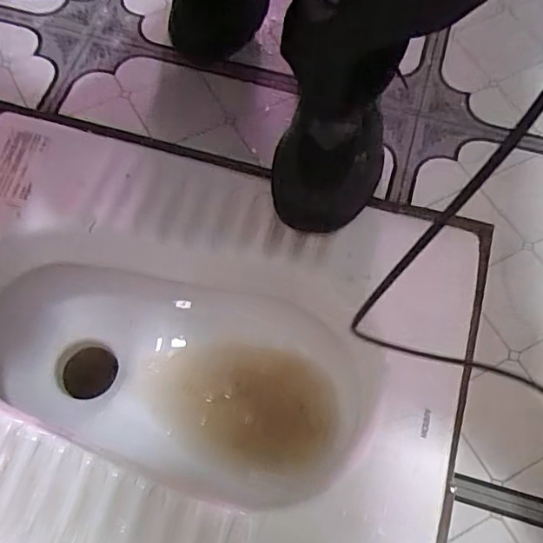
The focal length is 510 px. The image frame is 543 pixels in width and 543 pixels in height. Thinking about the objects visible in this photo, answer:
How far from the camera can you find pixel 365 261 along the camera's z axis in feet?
1.783

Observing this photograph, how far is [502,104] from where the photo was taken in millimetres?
662

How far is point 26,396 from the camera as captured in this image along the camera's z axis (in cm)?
59.9

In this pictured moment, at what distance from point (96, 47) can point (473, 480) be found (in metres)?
0.634

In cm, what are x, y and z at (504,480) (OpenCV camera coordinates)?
(20.0, 18.3, 42.9)

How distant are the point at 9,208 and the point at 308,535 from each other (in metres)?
0.443

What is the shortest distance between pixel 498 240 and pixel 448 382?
169mm

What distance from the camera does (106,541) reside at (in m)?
0.382

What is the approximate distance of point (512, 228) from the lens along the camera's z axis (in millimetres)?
569

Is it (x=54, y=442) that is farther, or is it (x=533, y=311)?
(x=533, y=311)

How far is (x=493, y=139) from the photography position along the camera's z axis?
61.2 centimetres

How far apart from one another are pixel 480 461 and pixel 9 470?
41.3cm

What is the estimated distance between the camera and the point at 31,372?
60.6 cm

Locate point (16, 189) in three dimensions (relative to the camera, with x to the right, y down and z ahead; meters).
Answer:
(-0.275, -0.082, 0.556)

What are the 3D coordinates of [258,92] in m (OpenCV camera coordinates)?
(-0.019, -0.196, 0.635)

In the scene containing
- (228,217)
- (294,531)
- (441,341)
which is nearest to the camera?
(294,531)

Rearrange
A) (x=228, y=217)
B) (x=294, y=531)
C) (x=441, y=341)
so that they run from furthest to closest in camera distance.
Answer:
(x=228, y=217) > (x=441, y=341) > (x=294, y=531)

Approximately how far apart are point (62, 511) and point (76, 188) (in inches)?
13.15

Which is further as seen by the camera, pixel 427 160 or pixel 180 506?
pixel 427 160

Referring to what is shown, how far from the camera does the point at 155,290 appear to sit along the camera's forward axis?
0.633 metres

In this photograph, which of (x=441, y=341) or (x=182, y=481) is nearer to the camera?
(x=182, y=481)

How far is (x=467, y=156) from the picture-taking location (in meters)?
0.607

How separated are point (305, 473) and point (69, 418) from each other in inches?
12.46
